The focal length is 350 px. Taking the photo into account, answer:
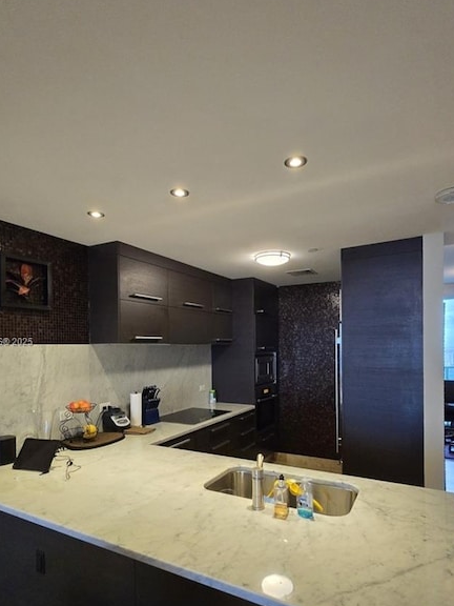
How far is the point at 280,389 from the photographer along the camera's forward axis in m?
4.50

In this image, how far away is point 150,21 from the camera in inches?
38.8

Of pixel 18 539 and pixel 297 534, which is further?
pixel 18 539

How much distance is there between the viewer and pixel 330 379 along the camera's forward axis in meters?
4.21

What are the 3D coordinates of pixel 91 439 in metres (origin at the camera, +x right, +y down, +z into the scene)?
(-0.98, 1.01, 2.44)

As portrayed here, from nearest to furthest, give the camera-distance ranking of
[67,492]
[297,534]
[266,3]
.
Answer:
1. [266,3]
2. [297,534]
3. [67,492]

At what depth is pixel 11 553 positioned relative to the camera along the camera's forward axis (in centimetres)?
179

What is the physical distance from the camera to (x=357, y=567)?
957 millimetres

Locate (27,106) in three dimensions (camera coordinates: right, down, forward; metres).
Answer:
(-0.68, -0.66, 1.29)

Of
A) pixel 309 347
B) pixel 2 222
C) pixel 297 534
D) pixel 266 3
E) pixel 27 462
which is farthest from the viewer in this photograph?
pixel 309 347

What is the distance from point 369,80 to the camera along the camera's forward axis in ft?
3.85

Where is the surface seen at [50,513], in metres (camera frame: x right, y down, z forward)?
(-0.72, 0.88, 1.34)

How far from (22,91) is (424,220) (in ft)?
7.54

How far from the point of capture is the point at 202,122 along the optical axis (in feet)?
4.55

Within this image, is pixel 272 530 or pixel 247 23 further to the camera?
pixel 272 530

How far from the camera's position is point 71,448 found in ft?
7.36

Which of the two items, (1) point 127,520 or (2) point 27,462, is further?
(2) point 27,462

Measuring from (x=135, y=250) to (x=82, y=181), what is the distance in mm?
1075

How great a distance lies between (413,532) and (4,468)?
2.14m

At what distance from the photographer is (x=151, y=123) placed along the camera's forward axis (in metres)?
1.39

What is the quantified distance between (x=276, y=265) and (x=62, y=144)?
2.28 metres

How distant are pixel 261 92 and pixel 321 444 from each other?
157 inches

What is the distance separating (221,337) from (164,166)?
2.44m
